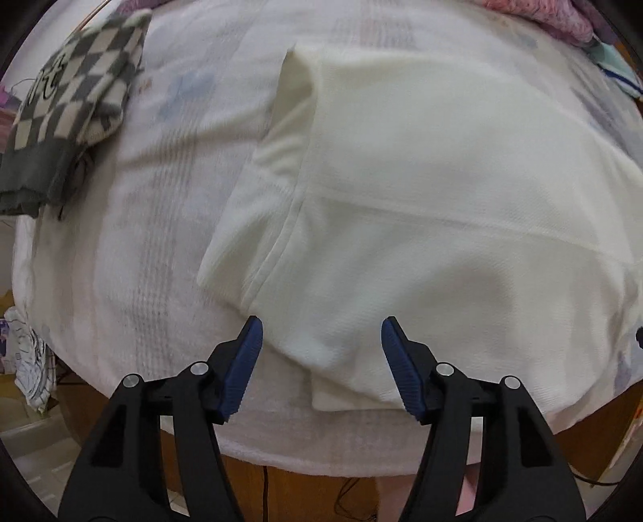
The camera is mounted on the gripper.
Q: Does pixel [256, 112] appear closer to the camera than pixel [194, 372] in this picture?
A: No.
Q: I need to know which is nearer the camera, pixel [145, 334] or pixel [474, 348].
A: pixel [474, 348]
Q: What's the camera's distance to pixel [146, 209] in centimetres? Just the number.
A: 19.4
Q: Could you tell me how far apart pixel [145, 334] and pixel [146, 209] really are in centimetres? Just the number.
A: 12.0
